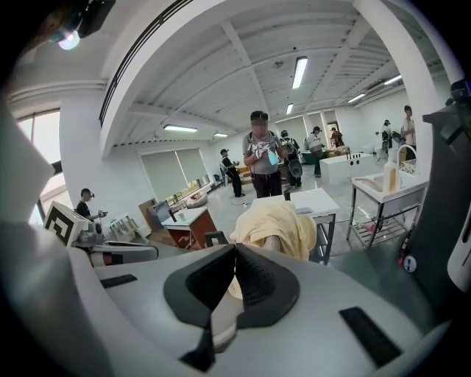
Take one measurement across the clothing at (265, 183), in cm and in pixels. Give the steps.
Actual size ≈ 34.6 cm
Opposite edges: (254, 185), (280, 182)
Size in the image = sqrt((280 - 254)^2 + (185 - 182)^2) = 26 px
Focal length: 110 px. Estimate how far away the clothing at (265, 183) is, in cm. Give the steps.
Distance from the camera = focal length * actual size / size in the image = 110 * 34.6 / 26 = 146.4 cm
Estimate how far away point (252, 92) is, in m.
2.463
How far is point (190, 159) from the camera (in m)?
5.076
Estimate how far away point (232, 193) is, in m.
4.371
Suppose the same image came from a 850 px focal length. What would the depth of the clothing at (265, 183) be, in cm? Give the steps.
Distance from the camera = focal length * actual size / size in the image = 850 * 34.6 / 26 = 1131.2 cm
